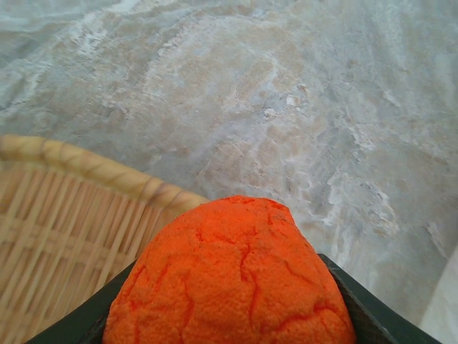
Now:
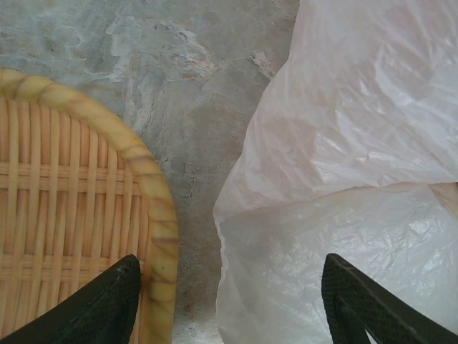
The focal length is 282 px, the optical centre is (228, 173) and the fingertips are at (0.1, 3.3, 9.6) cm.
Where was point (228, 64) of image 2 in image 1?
[408, 228]
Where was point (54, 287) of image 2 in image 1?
out of view
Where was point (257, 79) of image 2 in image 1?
[428, 246]
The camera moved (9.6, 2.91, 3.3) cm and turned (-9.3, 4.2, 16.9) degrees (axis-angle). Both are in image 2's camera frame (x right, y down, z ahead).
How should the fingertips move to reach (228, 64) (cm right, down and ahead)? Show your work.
Same point in image 1: (408, 228)
Lens distortion: small
Corrected for the turn = (408, 228) rotated by (9.3, -4.2, -16.9) degrees = (381, 132)
Parallax in x = 381 - 228 = 153 px
Pixels from centre = 381 - 228 = 153 px
Depth = (focal length × move right - pixels from centre × move ahead) / parallax = (282 × 9.6 - 153 × 3.3) / 153 = (2707.2 - 504.9) / 153 = 2202.3 / 153 = 14.4 cm
Right of the camera = (x - centre x) × depth / focal length = (228 - 228) × 14.4 / 282 = 0.0 cm
Down from the camera = (y - centre y) × depth / focal length = (64 - 173) × 14.4 / 282 = -5.6 cm
From the fingertips = (right, down, depth) - fingertips = (0.0, -5.6, 14.4) - (0.1, 3.3, 9.6) = (-0.1, -8.9, 4.8) cm
Would the fingertips close on that exact spot? no
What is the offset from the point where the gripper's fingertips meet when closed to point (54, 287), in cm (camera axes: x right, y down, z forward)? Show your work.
Same point in image 1: out of view, so can't triangulate
Estimated depth ≈ 10.0 cm
Right of the camera = (x - centre x) × depth / focal length = (54 - 228) × 10.0 / 282 = -6.2 cm
Down from the camera = (y - centre y) × depth / focal length = (287 - 173) × 10.0 / 282 = 4.0 cm
From the fingertips = (right, down, depth) - fingertips = (-6.2, 4.0, 10.0) - (0.1, 3.3, 9.6) = (-6.3, 0.7, 0.4) cm
Would the fingertips close on that exact spot? no
